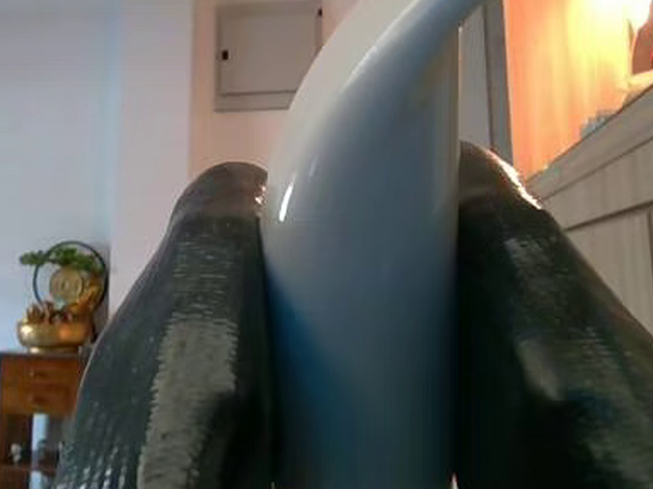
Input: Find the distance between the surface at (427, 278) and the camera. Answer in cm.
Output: About 6.9 cm.
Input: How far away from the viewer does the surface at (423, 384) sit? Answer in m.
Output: About 0.072 m.
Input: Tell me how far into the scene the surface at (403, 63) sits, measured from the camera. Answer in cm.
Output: About 6.5 cm.
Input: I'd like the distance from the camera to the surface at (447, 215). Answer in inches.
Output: About 2.7 in.
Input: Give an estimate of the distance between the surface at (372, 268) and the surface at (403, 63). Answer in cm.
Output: About 1.9 cm.
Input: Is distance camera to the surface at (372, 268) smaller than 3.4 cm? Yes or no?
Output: No.
